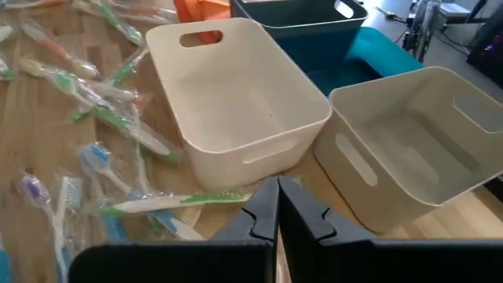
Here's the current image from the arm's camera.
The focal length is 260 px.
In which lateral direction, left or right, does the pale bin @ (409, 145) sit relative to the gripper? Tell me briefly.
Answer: Going by the photo, right.
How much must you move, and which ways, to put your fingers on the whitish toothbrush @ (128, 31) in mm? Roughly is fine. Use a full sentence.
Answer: It's 213 millimetres to the left, 78 millimetres up and 339 millimetres forward.
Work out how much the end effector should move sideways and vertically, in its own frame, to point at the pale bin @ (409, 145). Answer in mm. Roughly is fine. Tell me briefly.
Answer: Go 186 millimetres to the right and 65 millimetres down.
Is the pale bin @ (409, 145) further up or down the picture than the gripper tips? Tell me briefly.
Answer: The pale bin @ (409, 145) is further up in the picture.
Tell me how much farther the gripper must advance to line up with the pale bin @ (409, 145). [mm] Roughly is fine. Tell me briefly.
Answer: It's 212 millimetres.
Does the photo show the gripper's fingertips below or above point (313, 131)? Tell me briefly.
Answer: The gripper's fingertips appear below point (313, 131) in the photo.
